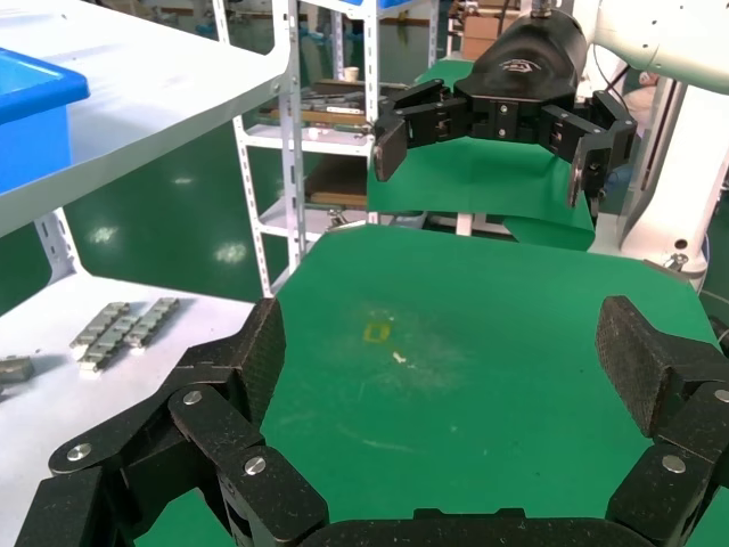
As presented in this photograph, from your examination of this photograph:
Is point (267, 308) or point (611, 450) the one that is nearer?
point (267, 308)

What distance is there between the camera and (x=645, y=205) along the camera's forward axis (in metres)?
1.918

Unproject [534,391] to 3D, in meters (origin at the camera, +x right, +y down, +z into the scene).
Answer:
(0.197, 0.137, 0.557)

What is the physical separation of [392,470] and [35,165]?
37.8 centimetres

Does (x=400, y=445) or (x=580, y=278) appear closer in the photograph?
(x=400, y=445)

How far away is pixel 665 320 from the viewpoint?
0.667 metres

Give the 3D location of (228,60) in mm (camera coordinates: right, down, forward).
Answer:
(-168, -265, 635)

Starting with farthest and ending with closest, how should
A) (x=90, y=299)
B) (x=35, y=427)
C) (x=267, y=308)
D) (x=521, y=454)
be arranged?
1. (x=90, y=299)
2. (x=35, y=427)
3. (x=521, y=454)
4. (x=267, y=308)

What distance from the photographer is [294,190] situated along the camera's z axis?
2.440 ft

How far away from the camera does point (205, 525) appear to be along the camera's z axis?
430 millimetres

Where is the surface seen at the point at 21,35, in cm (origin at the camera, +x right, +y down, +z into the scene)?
(-39.6, -27.5, 60.8)

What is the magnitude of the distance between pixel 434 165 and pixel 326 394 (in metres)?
1.028

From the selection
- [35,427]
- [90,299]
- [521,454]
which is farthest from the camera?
[90,299]

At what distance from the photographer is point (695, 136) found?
5.689 feet

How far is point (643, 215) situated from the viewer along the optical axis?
6.363ft

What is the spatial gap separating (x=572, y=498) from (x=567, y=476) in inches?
0.93

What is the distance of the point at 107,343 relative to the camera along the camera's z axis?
30.84 inches

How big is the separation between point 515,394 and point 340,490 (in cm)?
22.6

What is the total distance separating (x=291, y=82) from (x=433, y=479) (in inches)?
19.92

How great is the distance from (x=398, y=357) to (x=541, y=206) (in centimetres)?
102.2

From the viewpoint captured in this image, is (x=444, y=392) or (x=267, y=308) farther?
(x=444, y=392)

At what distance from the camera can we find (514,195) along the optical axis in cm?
144.7

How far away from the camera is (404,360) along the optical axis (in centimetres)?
60.1
